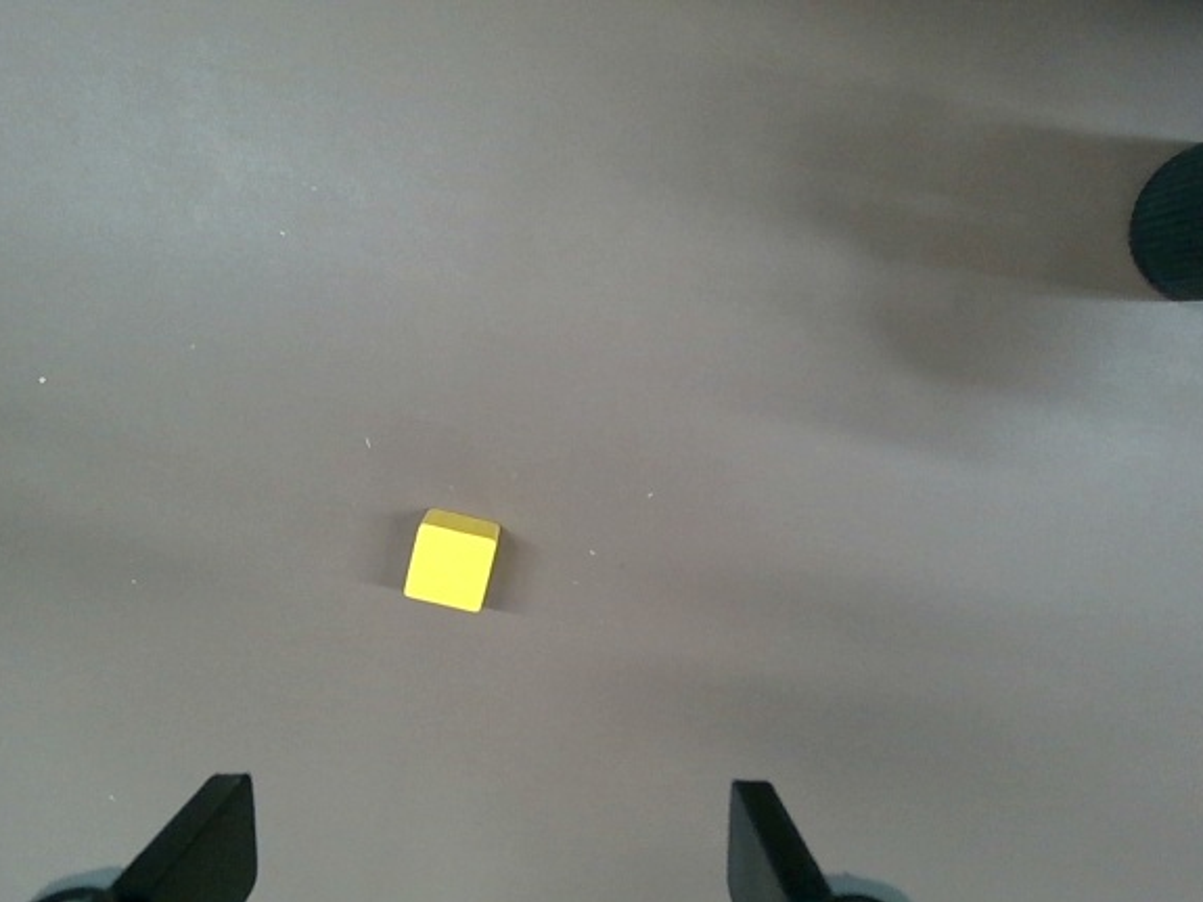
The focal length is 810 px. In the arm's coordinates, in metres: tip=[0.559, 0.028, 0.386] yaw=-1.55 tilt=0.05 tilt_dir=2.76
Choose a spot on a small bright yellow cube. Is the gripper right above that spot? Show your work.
Small bright yellow cube: at (457, 545)
Where the gripper would land: (543, 499)
Error right in the picture ≈ -0.053 m
Error up in the picture ≈ -0.021 m
Picture right, in the arm's axes = (cos(yaw), sin(yaw)) = (cos(-1.55), sin(-1.55)) = (0.021, -1.000)
Picture up, in the arm's axes = (-sin(yaw), cos(yaw)) = (1.000, 0.021)
Move = error right * picture right + error up * picture up = -0.053 * (0.021, -1.000) + (-0.021) * (1.000, 0.021) = (-0.022, 0.053) m
Goal = tip + move = (0.559, 0.028) + (-0.022, 0.053) = (0.537, 0.081) m
Length of the move = sqrt((-0.022)^2 + 0.053^2) = 0.057 m
Lined up (within 0.02 m)? 0.057 >= 0.02, so no
